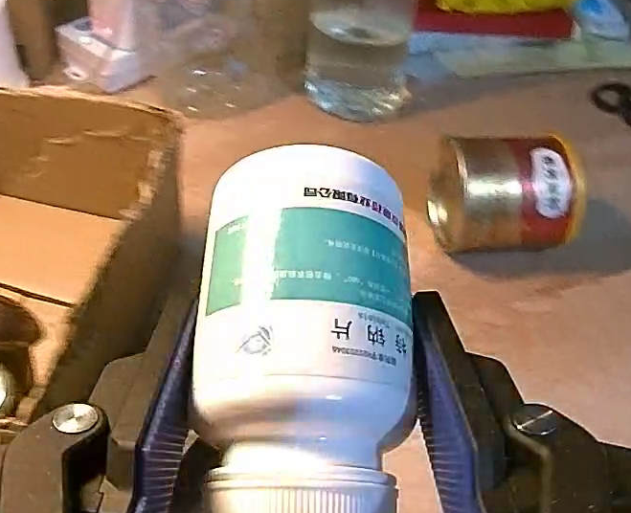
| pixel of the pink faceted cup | pink faceted cup not visible |
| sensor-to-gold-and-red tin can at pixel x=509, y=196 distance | 25 cm |
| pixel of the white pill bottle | x=304, y=291 |
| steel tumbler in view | 0 |
